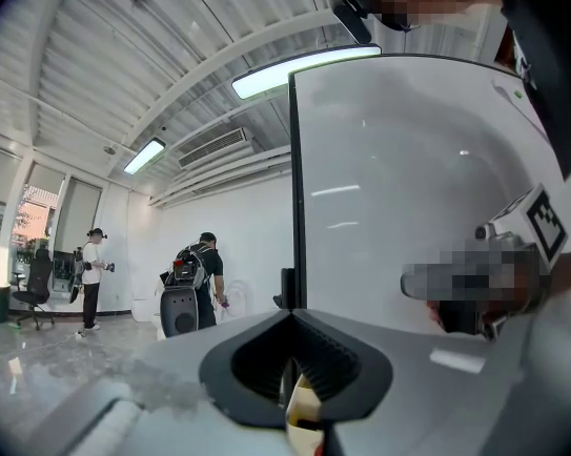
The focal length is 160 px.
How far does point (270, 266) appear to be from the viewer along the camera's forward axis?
6.153 ft

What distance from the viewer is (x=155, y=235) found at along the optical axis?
286.7 centimetres

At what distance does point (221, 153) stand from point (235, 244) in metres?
1.283

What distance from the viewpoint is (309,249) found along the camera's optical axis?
0.250 m

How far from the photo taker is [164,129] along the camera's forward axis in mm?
1582

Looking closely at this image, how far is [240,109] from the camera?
1440 millimetres

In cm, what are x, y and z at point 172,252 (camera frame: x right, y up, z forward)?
(-205.3, -45.7, 252.4)

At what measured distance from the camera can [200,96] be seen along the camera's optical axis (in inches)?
50.02

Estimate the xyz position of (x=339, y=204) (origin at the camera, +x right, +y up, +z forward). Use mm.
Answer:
(89, 39, 252)

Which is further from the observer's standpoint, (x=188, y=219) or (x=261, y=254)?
(x=188, y=219)

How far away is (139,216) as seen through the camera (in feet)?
8.602

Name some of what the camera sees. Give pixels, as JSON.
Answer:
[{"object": "eraser", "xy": [304, 405]}]

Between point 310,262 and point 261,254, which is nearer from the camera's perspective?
point 310,262

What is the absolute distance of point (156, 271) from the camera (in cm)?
256.8

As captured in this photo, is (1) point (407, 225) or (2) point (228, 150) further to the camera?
(2) point (228, 150)

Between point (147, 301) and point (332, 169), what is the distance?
3.523m

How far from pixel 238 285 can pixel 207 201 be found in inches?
60.11

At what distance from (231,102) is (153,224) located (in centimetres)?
306.5
